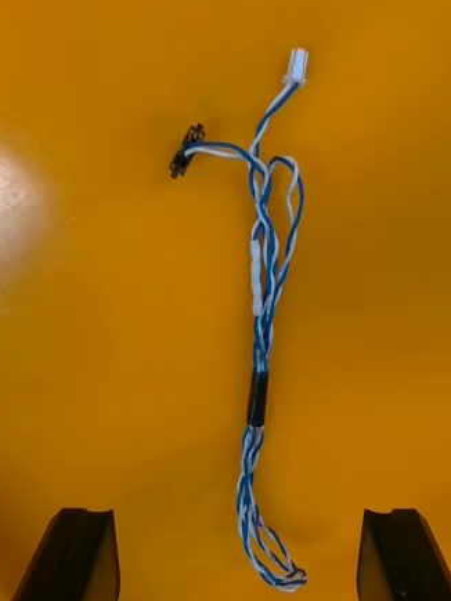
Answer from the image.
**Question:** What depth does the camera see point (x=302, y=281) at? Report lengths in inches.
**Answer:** 6.5 in

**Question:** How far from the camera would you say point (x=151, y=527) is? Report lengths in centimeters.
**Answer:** 20.2 cm

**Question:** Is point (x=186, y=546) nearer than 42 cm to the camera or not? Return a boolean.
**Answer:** true

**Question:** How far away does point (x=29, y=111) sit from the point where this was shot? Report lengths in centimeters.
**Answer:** 14.7 cm

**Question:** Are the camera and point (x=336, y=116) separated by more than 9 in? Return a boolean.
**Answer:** false

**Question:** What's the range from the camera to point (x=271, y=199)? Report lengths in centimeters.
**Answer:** 15.4 cm

